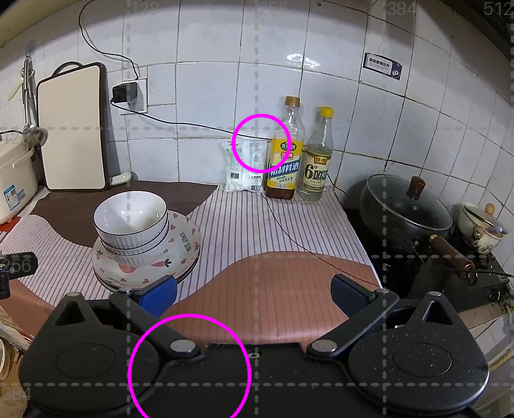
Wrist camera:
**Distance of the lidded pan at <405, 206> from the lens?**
About 45.0 centimetres.

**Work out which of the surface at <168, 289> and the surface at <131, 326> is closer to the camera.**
The surface at <131, 326>.

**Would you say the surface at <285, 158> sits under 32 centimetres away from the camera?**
No.

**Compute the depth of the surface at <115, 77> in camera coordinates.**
About 46.1 centimetres.

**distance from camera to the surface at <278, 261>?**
About 44.3 centimetres.

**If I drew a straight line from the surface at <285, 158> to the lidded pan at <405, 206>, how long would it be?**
About 30.3 centimetres.

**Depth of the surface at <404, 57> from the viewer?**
About 43.6 centimetres.

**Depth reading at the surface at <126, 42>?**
About 40.8 centimetres.

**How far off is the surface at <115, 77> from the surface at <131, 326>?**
About 65.2 centimetres.

